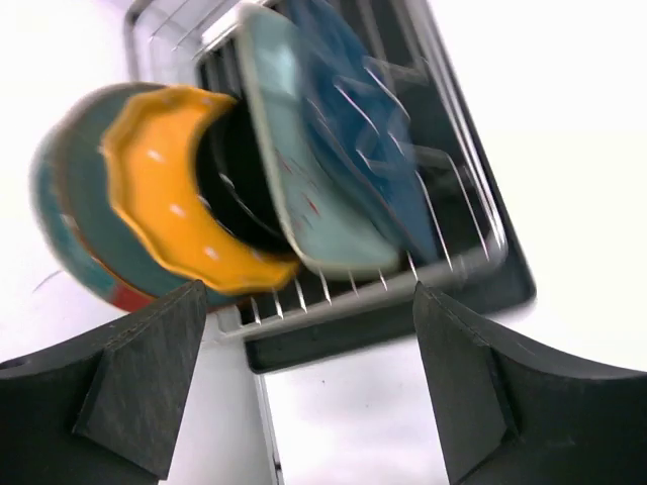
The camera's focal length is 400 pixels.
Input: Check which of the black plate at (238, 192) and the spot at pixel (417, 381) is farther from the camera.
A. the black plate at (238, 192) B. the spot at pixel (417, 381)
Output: B
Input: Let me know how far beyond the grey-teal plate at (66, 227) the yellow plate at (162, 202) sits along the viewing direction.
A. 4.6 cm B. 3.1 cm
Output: A
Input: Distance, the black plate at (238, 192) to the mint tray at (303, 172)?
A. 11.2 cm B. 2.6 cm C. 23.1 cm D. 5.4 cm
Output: D
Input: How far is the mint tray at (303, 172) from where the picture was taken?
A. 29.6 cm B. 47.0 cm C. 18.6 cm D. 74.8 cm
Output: A
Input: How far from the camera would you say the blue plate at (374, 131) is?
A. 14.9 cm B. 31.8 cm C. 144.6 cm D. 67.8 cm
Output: B
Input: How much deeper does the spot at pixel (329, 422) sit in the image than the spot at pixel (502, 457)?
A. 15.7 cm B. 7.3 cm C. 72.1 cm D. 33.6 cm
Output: D
